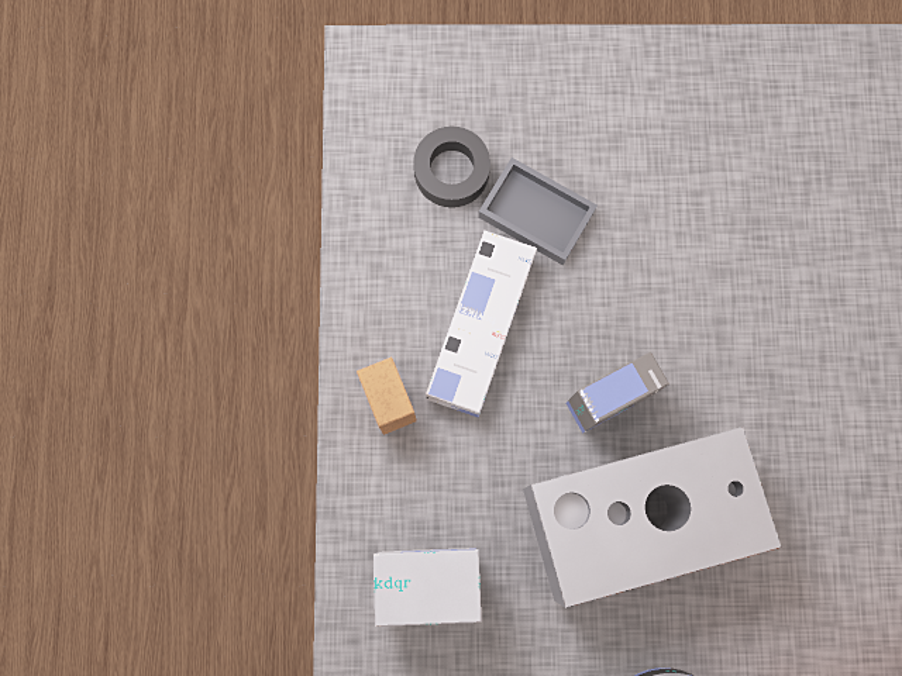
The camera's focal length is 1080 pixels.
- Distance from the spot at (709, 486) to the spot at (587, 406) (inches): 3.6 in
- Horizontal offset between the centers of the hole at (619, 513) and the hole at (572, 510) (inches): 1.2 in
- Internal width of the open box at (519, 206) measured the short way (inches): 1.5 in
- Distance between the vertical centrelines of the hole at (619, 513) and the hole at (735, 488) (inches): 3.0 in
